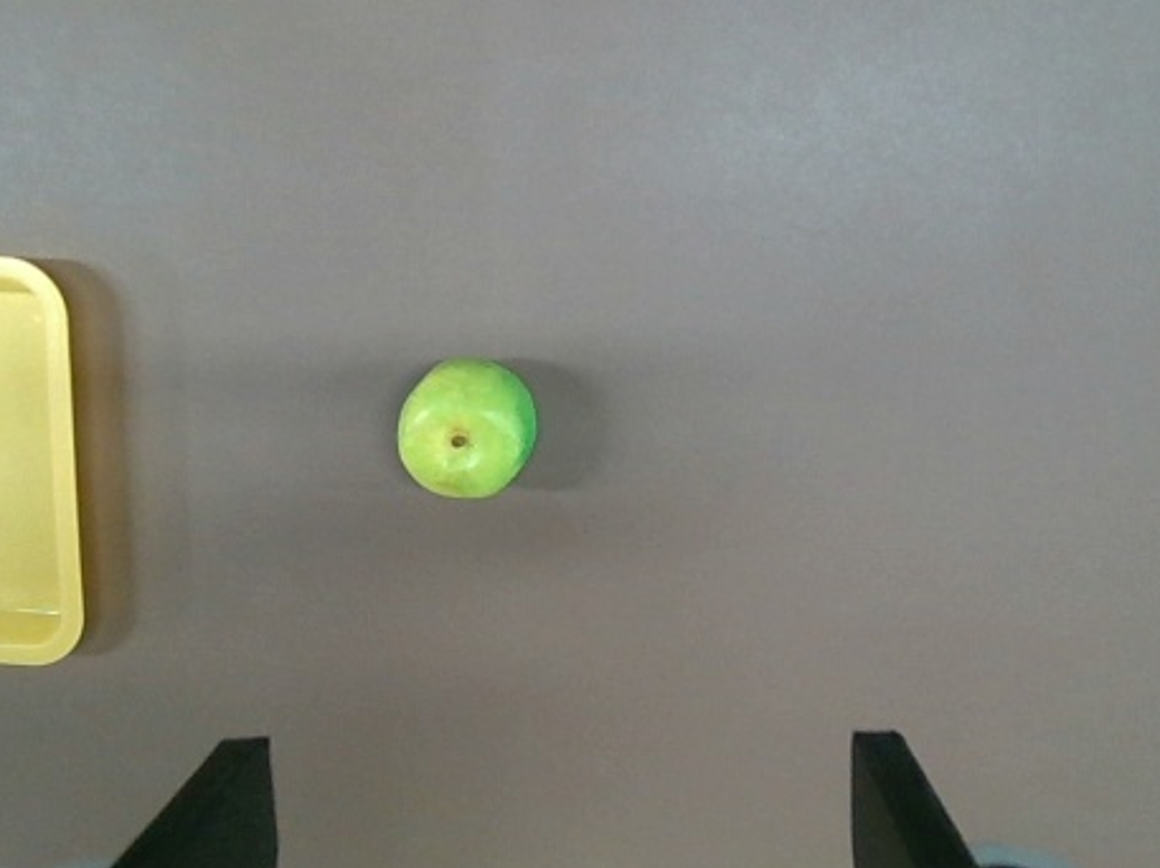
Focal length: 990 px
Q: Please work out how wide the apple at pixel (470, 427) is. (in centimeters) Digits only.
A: 7.8
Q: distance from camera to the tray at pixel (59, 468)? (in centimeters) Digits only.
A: 60.6
